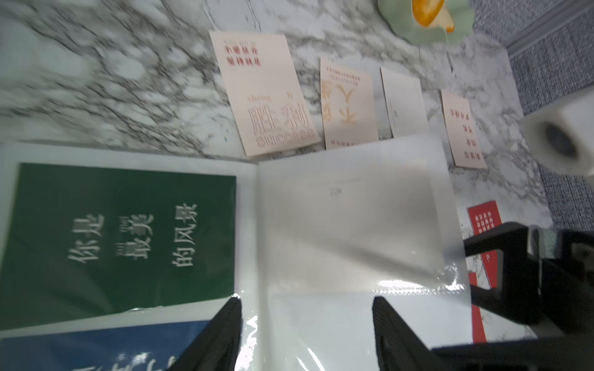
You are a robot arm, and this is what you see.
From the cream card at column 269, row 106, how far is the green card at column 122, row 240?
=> 17.9 cm
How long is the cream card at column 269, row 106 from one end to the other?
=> 14.0 cm
